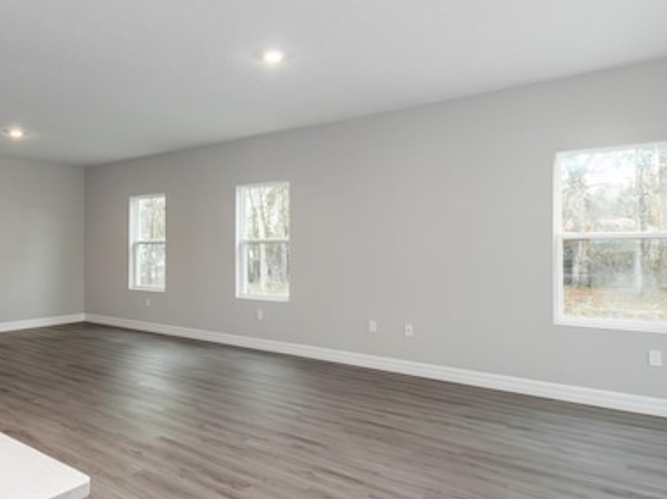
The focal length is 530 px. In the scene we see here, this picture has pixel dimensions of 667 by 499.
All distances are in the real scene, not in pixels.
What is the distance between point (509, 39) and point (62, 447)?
3.99 m

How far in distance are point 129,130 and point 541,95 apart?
4.30 metres

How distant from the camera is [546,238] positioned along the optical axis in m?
4.79

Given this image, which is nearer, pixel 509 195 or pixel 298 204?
pixel 509 195

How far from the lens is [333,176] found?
5929 millimetres

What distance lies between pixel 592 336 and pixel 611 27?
2.36 meters

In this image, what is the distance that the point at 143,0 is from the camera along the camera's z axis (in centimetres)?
279

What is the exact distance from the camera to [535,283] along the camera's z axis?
483cm

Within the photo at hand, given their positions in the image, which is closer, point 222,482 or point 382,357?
point 222,482

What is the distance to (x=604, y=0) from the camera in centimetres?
325

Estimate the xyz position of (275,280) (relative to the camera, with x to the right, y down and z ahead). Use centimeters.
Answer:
(-74, 38, 650)

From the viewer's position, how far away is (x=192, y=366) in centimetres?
548

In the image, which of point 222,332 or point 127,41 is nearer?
point 127,41

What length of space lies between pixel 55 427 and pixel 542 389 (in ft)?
12.8

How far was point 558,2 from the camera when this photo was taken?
3227 mm

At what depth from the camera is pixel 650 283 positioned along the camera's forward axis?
4.51m

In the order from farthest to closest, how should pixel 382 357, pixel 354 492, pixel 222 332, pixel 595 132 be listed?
pixel 222 332
pixel 382 357
pixel 595 132
pixel 354 492

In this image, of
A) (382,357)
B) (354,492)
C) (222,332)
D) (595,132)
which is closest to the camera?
(354,492)

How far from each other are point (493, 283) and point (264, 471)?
2854mm

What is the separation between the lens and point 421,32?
351 cm

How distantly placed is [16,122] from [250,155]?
2.73m

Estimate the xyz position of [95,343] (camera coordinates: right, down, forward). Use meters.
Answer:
(-3.12, 1.24, 6.57)

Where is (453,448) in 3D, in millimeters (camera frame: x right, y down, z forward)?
(729, 1259, 3533)
